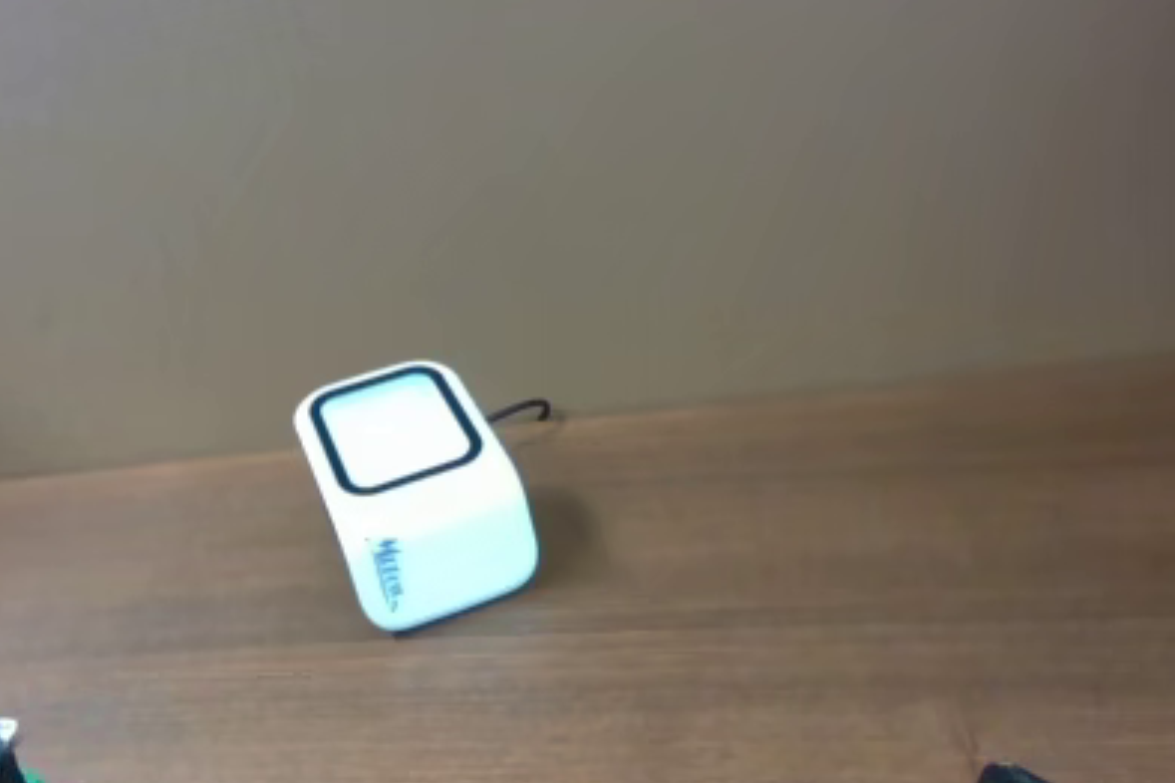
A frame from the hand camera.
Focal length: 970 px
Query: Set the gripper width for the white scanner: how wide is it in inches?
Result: 3.4
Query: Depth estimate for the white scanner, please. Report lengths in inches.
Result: 17.7
